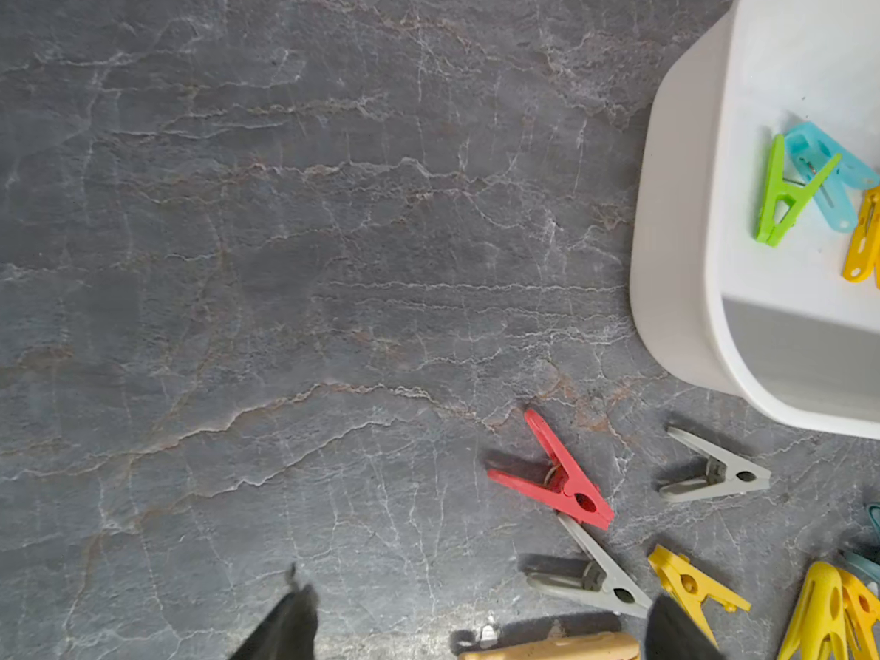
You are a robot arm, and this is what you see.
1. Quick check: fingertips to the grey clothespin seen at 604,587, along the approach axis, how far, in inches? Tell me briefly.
Still 3.0 inches.
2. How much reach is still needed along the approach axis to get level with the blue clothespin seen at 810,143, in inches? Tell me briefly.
Approx. 7.2 inches.
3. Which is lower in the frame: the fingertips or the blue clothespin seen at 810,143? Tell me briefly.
In the frame, the fingertips appear lower than the blue clothespin seen at 810,143.
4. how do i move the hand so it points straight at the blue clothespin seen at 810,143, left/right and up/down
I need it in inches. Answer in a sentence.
You'd go 6.2 inches right and 2.3 inches up.
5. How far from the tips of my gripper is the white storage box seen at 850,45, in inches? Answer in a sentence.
I estimate 10.9 inches.
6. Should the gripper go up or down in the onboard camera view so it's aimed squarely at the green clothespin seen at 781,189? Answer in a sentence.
It's up.
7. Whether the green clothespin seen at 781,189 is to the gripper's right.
yes
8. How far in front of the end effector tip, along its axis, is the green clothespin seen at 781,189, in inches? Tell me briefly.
Estimated 6.7 inches.
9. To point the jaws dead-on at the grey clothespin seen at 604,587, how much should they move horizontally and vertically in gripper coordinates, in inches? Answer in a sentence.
It's 2.1 inches right and 3.6 inches down.
